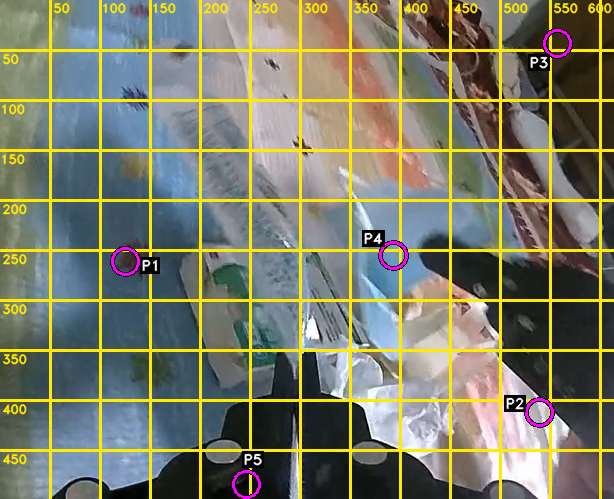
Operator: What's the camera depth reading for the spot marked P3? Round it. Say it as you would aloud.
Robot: One hundred eleven centimetres
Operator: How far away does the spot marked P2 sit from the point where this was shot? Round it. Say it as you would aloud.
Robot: Forty-five centimetres
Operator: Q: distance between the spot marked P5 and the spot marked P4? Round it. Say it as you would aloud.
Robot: Fifteen centimetres
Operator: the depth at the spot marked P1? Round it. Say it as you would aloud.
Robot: Twenty-one centimetres
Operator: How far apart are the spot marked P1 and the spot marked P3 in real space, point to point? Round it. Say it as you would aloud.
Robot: One hundred forty-two centimetres
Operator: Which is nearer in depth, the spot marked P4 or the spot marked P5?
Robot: The spot marked P5
